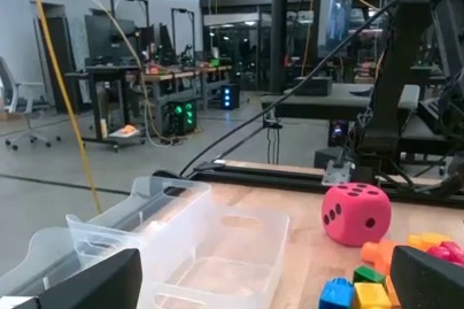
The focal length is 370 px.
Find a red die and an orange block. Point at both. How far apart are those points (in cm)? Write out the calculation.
Red die: pixel (357, 208), depth: about 54.3 cm
Orange block: pixel (376, 254), depth: about 49.0 cm
Difference across the image: about 5.9 cm
Depth difference = 54.3 - 49.0 = 5.3 cm
Straight-line distance = sqrt(difference across the image^2 + depth difference^2) = sqrt(5.9^2 + 5.3^2) = 7.9 cm
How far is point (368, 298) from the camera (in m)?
0.400
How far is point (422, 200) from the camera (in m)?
0.717
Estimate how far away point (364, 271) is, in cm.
44.6
